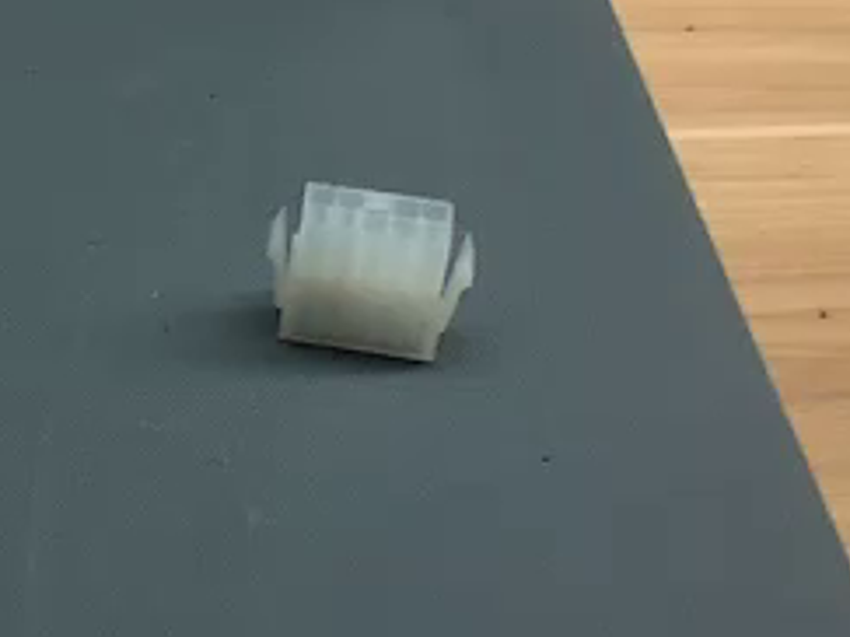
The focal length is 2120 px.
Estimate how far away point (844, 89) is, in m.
0.39
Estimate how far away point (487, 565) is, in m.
0.30
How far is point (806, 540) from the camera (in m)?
0.31
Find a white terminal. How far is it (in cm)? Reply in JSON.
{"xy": [369, 278], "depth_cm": 32.1}
